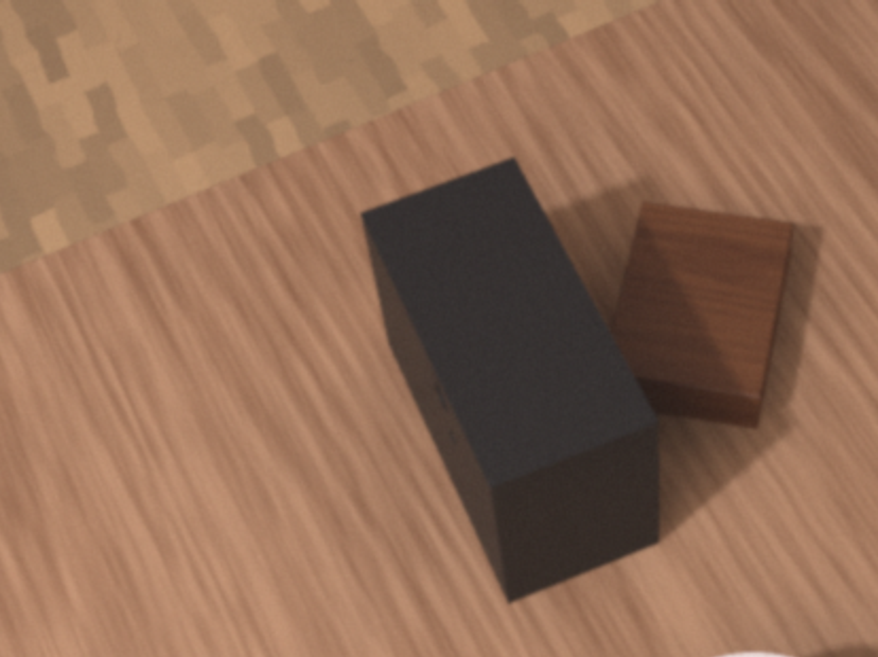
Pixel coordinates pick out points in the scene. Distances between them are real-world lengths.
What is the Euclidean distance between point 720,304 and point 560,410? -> 138 millimetres
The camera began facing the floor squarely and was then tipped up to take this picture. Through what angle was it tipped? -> 35°
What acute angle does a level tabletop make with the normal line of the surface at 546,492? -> 0°
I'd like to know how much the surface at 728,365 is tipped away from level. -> 0°
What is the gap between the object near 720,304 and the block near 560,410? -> 6 millimetres
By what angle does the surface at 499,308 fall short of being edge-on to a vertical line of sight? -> 90°
